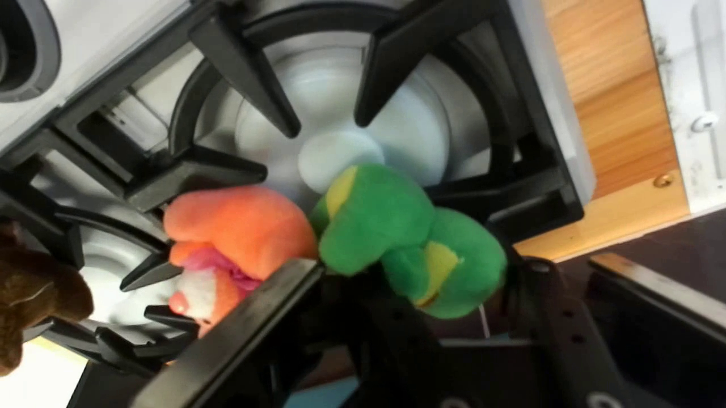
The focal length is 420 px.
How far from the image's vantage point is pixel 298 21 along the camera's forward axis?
111mm

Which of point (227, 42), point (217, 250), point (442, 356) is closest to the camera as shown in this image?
point (442, 356)

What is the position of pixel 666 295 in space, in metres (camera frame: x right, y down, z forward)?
(0.077, 0.023, 0.105)

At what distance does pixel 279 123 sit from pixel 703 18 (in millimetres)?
134

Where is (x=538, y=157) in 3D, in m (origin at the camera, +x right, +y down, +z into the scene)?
(0.058, -0.015, 0.136)

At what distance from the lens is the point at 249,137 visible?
5.64 inches

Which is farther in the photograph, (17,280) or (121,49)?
(17,280)

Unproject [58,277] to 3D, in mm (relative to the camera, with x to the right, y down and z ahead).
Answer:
(-121, 30, 166)

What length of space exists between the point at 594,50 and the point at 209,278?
0.148 metres

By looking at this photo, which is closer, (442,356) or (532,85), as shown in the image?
(442,356)

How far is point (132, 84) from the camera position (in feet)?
0.433

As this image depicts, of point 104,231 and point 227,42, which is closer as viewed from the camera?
point 227,42

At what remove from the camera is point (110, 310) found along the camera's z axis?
211 mm

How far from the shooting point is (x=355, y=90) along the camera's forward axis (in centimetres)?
12.8

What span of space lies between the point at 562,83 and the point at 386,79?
0.056 meters

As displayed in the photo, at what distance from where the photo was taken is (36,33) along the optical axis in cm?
12.4

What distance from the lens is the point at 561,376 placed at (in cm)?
7.7

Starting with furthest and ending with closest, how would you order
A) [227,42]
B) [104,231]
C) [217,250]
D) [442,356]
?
[104,231] > [217,250] > [227,42] > [442,356]

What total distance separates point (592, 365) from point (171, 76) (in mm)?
138

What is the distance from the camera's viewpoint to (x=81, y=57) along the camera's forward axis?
0.130m

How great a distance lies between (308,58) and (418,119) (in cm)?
3.9

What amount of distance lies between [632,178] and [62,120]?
0.700 ft

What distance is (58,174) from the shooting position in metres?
0.162
